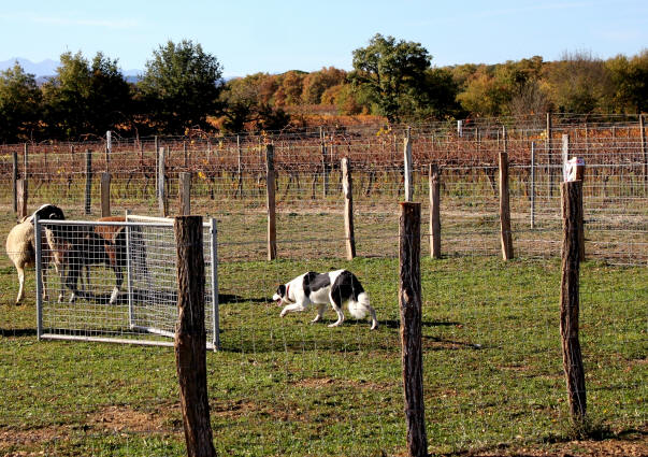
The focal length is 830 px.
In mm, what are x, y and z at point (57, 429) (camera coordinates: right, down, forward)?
(-2131, 1607, 6621)

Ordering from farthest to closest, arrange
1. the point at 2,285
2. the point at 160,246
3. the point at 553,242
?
the point at 553,242, the point at 2,285, the point at 160,246

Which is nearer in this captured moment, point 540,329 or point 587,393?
point 587,393

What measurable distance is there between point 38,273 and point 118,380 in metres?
2.60

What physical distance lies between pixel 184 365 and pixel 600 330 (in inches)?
242

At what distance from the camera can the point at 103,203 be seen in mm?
16453

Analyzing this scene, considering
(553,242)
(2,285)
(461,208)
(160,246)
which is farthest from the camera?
(461,208)

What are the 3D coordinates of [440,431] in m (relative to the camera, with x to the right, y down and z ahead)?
(0.87, 1.53, 6.23)

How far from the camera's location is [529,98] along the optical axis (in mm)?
46844

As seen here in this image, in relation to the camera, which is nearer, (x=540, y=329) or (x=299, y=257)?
(x=540, y=329)

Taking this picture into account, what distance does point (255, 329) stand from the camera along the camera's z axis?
10.2 meters

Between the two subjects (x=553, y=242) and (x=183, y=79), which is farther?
(x=183, y=79)

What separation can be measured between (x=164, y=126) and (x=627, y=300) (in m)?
38.2

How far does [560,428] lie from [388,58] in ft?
144

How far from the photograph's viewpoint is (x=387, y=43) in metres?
49.5

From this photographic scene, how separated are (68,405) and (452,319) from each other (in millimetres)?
4972

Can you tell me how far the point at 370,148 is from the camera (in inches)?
1182

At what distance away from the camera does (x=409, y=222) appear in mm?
5520

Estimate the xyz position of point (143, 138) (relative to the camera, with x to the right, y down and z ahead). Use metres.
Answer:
(-8.62, -4.31, 39.56)

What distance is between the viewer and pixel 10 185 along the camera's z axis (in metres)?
32.7

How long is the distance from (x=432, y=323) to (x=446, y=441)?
4240 millimetres

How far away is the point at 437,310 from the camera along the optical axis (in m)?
11.0

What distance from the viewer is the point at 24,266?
12266 millimetres
